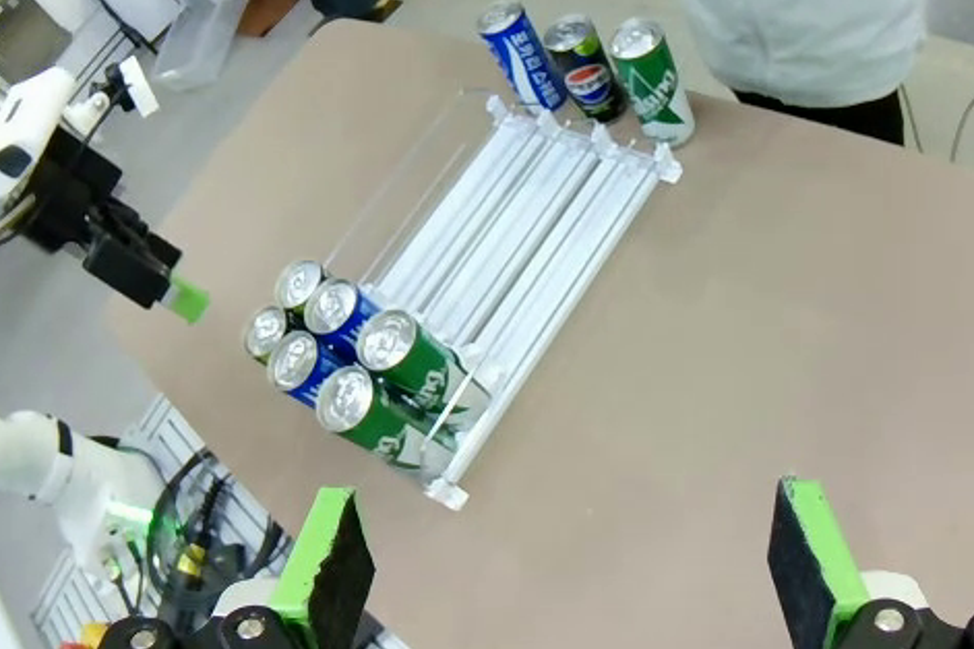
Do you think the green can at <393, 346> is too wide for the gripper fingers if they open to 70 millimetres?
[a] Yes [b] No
[b]
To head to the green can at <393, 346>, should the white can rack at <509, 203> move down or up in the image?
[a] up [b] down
[b]
